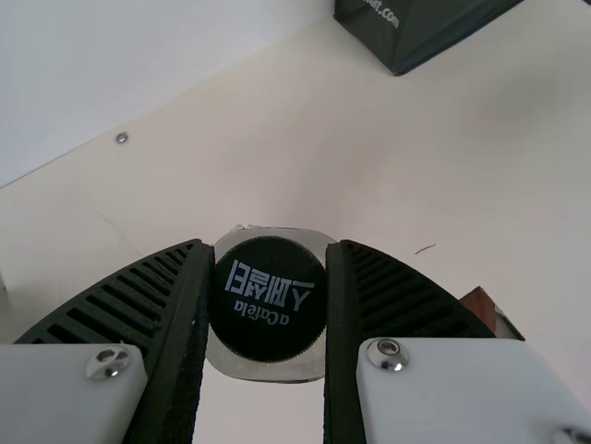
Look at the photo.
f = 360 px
**distance from the surface at (x=65, y=270) to the surface at (x=481, y=47)? Use mm.**
550 millimetres.

**how far apart the surface at (x=388, y=134) and the surface at (x=138, y=130)
Use mm.**
292 millimetres.

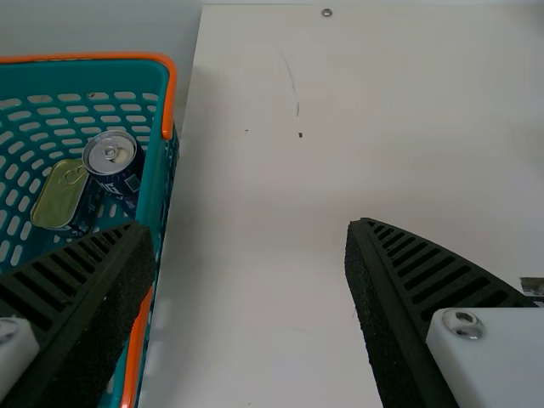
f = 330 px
**distance from the surface at (x=183, y=189) to the surface at (x=98, y=44)? Use mm.**
349 millimetres.

**how far apart the surface at (x=103, y=121) and the surface at (x=106, y=366)
Use mm.**
415 millimetres.

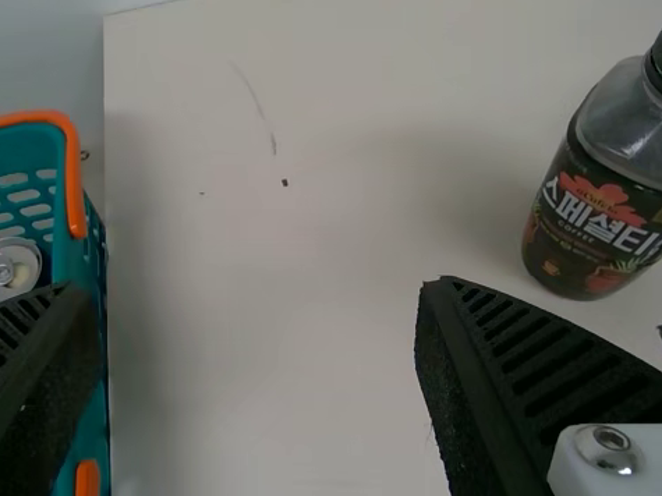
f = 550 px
**distance from the surface at (x=608, y=167) to the surface at (x=390, y=294)? Use mm.**
145 millimetres.

**how far apart the surface at (x=190, y=305) and the surface at (x=407, y=244)
Use mm.**
143 millimetres.

